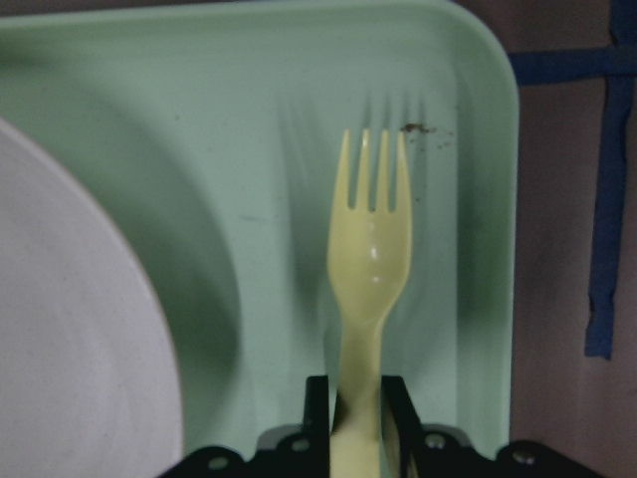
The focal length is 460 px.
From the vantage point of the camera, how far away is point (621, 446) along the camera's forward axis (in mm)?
178

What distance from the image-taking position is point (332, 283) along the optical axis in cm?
15.0

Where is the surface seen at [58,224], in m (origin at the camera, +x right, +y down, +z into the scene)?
(-0.083, -0.005, 0.147)

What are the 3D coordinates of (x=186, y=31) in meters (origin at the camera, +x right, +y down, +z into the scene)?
(-0.041, -0.064, 0.141)

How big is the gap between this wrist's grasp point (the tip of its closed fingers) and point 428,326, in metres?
0.038

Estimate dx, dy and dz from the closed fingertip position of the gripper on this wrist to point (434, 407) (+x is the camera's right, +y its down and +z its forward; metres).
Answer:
(0.030, 0.004, 0.010)

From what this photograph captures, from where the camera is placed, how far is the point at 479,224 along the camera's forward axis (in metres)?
0.156

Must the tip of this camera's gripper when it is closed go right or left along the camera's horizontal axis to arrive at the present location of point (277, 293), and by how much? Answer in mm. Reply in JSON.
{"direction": "left", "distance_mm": 27}

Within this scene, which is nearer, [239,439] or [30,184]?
[30,184]

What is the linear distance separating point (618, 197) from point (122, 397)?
0.186 m

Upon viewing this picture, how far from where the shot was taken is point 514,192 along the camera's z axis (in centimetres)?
14.5

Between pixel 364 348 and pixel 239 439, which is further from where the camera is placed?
pixel 239 439

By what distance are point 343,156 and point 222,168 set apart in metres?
0.040

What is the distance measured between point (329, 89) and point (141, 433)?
0.135 m

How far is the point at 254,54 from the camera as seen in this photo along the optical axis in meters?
0.144

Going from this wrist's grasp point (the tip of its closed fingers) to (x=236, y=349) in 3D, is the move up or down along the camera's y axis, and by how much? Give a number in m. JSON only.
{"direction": "up", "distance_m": 0.019}

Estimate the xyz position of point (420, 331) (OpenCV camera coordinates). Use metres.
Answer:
(0.036, 0.032, 0.165)

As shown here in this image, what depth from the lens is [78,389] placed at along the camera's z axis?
16.2 centimetres

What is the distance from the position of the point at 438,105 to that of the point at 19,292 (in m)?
0.152

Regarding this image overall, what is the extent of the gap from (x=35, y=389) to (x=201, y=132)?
0.352ft

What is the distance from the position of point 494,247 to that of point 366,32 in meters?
0.081

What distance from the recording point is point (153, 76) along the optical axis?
0.144 meters

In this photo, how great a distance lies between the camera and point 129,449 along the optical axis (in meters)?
0.166

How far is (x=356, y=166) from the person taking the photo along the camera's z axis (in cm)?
14.9

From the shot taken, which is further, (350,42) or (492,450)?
(492,450)
